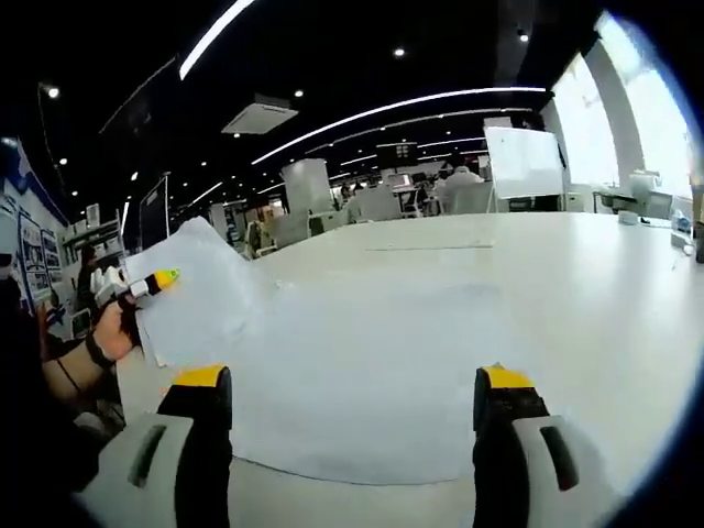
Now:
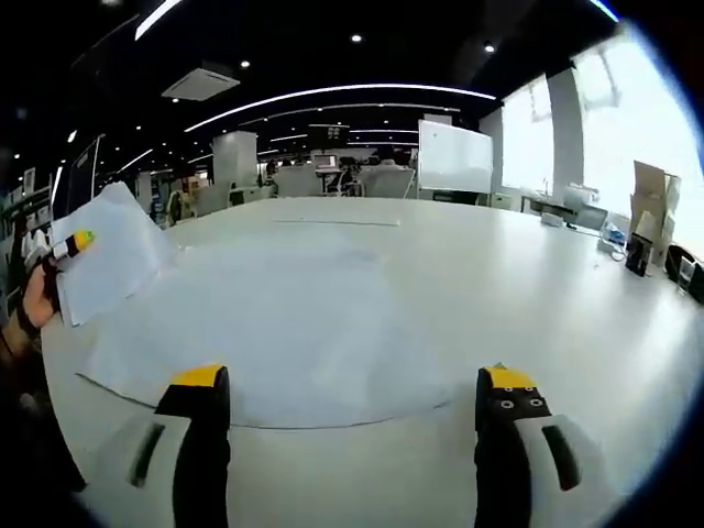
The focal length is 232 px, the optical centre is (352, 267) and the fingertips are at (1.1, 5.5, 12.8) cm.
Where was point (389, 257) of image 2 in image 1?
[483, 281]
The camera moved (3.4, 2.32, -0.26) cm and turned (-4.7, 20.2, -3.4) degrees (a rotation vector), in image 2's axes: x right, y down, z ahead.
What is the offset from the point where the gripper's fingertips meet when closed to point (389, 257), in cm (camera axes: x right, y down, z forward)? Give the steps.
Match in image 1: (483, 281)
Lens distortion: too large to triangulate
Depth by eye ≈ 30.7 cm
Right of the camera = (x - centre x) · depth / focal length = (389 - 352) · 30.7 / 232 = 4.9 cm
Down from the camera = (y - centre y) · depth / focal length = (257 - 267) · 30.7 / 232 = -1.3 cm
From the fingertips = (right, down, depth) - fingertips = (4.9, -1.3, 30.7) - (1.1, 5.5, 12.8) = (3.8, -6.8, 17.9) cm
Would the fingertips close on that exact spot? no
